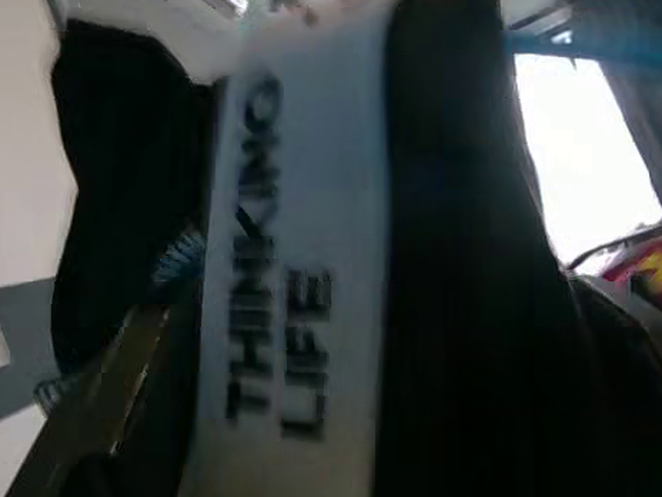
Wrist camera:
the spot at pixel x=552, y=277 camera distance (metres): 0.072
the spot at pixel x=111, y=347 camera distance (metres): 0.077
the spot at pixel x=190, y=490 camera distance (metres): 0.082
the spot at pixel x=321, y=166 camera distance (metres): 0.074
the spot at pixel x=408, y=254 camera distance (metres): 0.071
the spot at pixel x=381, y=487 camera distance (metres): 0.073
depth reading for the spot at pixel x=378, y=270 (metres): 0.071
